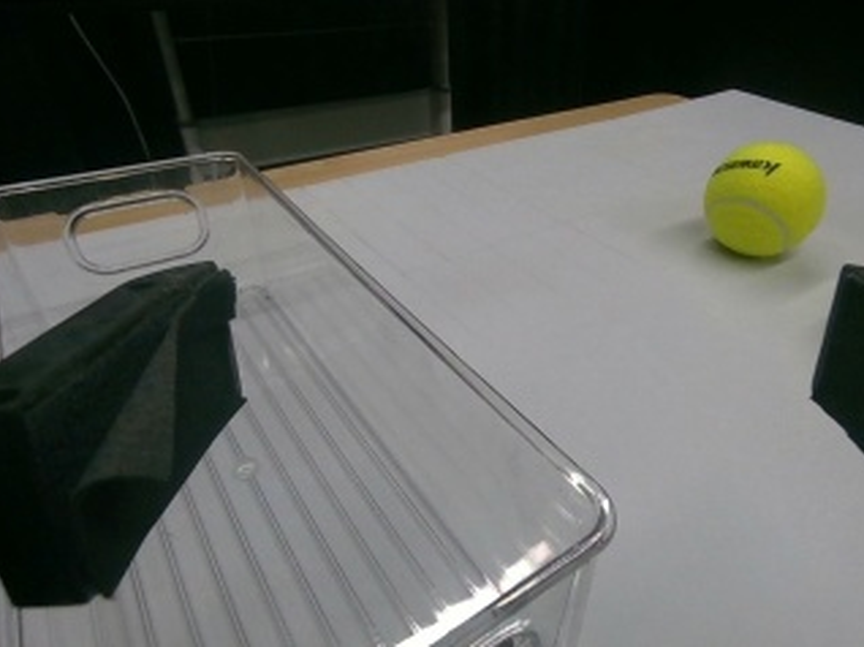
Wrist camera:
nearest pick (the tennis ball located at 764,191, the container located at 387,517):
container
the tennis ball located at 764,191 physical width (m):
0.064
